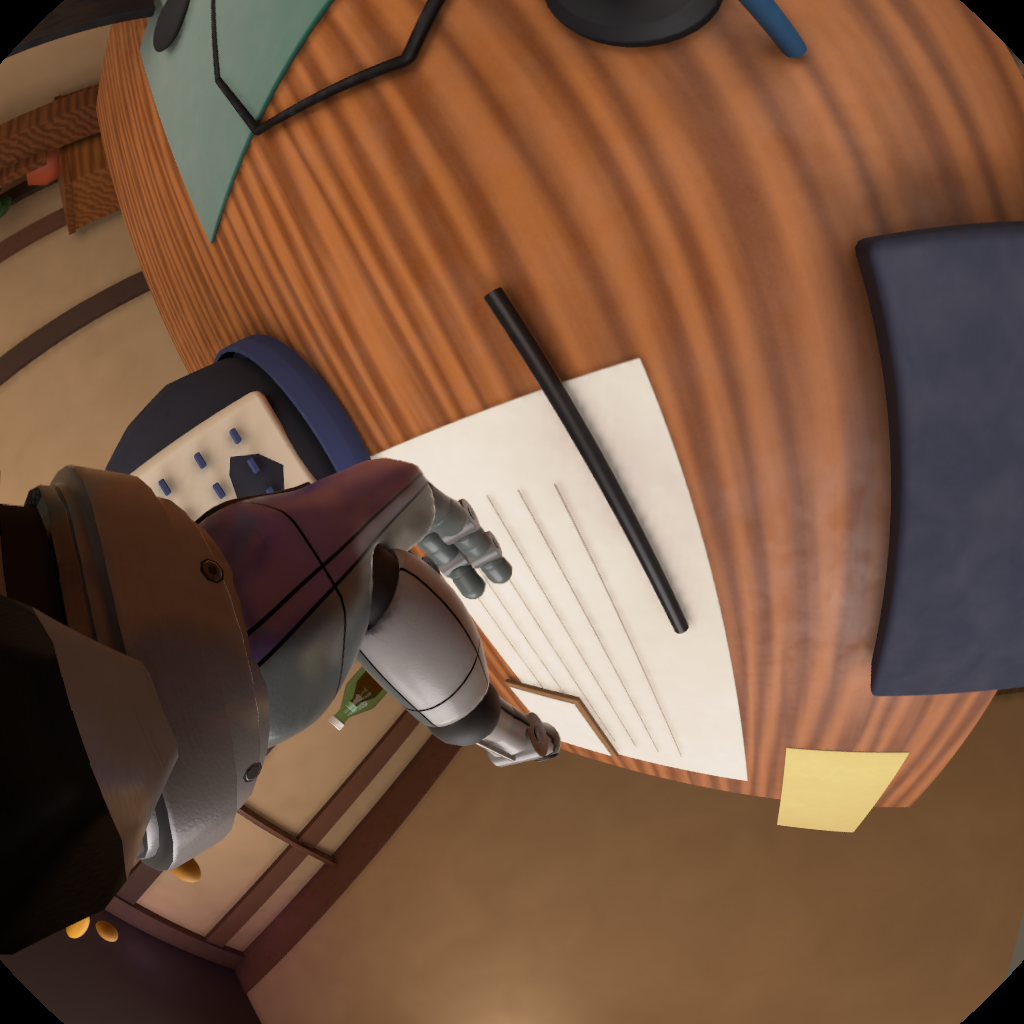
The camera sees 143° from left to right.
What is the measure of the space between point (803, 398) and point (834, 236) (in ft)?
0.342

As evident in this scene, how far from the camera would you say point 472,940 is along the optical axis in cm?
103.2

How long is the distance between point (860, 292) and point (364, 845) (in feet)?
8.814

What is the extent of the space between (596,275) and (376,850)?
2536 millimetres

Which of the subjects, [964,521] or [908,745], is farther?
[908,745]

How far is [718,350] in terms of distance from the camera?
222 millimetres

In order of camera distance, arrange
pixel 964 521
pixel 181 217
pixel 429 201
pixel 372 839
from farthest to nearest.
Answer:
pixel 372 839
pixel 181 217
pixel 429 201
pixel 964 521

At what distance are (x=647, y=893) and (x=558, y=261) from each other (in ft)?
5.994

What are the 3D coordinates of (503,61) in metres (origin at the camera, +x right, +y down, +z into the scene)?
(-0.006, -0.296, 0.151)

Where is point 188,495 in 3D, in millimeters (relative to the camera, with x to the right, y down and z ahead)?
(-347, -18, 344)

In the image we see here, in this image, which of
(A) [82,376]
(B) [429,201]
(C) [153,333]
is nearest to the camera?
(B) [429,201]

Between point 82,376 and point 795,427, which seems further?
point 82,376

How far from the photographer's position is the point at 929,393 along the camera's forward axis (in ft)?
0.399

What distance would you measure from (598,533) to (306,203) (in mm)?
458

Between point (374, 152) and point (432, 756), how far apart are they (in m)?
2.580

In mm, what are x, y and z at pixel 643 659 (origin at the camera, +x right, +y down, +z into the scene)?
(160, 180, 460)

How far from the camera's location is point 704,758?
1.782 ft

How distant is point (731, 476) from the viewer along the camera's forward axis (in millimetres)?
269

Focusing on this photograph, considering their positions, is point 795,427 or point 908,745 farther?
point 908,745

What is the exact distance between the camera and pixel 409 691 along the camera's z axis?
0.291ft

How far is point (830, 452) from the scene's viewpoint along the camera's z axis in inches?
8.35

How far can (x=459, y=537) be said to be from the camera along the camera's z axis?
0.180 m

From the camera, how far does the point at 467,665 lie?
3.70 inches
